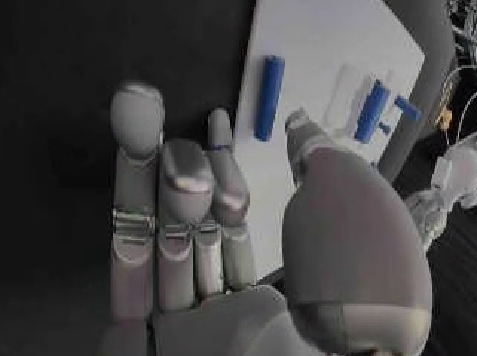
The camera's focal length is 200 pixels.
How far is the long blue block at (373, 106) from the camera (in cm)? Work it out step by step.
True size ≈ 6.0 cm
Edge pixels: (359, 142), (383, 84)
Apparent size = √((383 − 359)² + (142 − 84)²) = 63 px
Distance from the camera = focal length × true size ÷ apparent size = 200 × 6.0 ÷ 63 = 19.0 cm
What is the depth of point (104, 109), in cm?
9.3
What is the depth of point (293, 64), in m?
0.14
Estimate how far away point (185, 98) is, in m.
0.12
